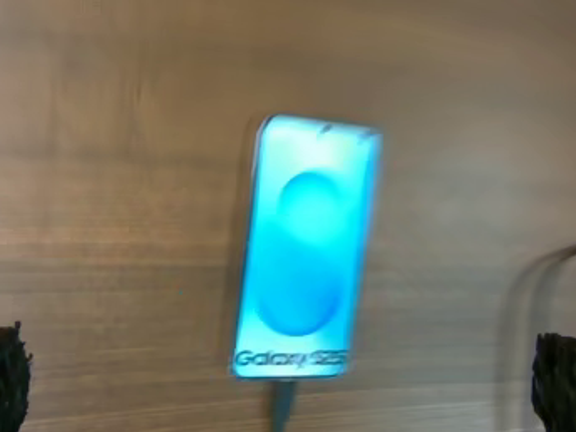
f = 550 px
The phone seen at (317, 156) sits 30.1 centimeters from the camera.
